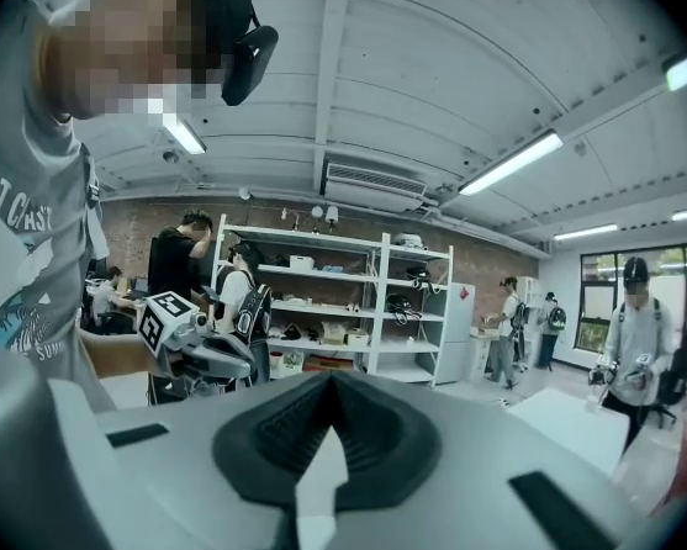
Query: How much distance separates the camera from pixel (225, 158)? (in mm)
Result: 2003 mm or so.
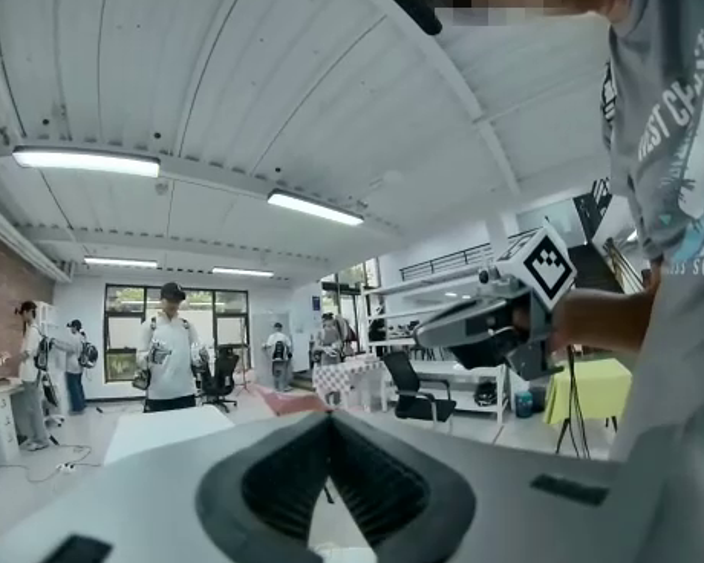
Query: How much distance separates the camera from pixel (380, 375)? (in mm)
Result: 3304 mm or so.
